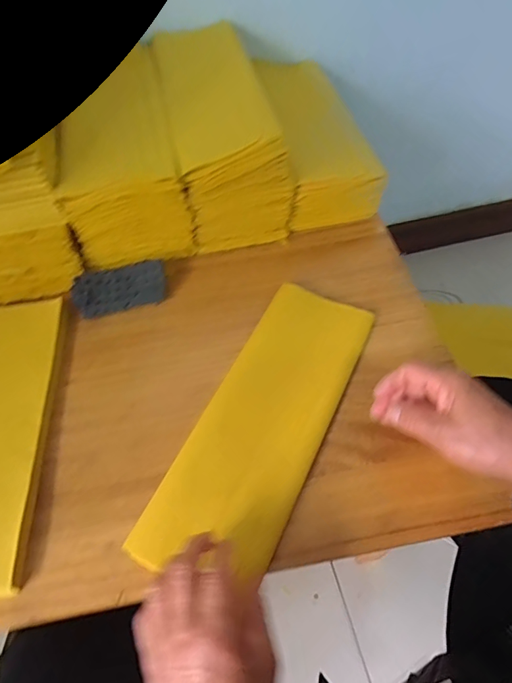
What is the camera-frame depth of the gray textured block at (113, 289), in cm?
51.5
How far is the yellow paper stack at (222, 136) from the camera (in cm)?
58.4
